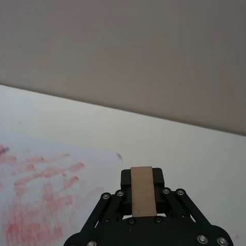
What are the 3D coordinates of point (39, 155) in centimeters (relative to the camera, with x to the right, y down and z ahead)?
(-13.7, 5.4, 34.2)

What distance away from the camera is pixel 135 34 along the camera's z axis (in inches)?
13.74

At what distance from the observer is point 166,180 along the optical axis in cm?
30.8

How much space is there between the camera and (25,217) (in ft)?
0.850

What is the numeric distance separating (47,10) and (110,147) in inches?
10.88

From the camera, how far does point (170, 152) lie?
351mm

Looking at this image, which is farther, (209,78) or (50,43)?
(50,43)

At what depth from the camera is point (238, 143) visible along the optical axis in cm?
37.0

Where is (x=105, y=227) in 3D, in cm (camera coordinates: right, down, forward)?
(-0.9, 5.6, 10.9)

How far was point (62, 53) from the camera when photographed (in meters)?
0.419

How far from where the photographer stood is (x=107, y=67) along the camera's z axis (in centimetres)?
40.6

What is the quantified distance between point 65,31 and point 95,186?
0.955ft

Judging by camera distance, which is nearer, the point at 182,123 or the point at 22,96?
the point at 182,123

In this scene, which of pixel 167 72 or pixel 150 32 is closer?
pixel 150 32

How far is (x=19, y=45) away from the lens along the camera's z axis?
1.450ft

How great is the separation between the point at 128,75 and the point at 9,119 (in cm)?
25.2

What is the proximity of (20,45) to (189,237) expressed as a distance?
47.9 cm

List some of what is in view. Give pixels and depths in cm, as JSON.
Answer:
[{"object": "stamp", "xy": [143, 191], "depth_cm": 14.8}]
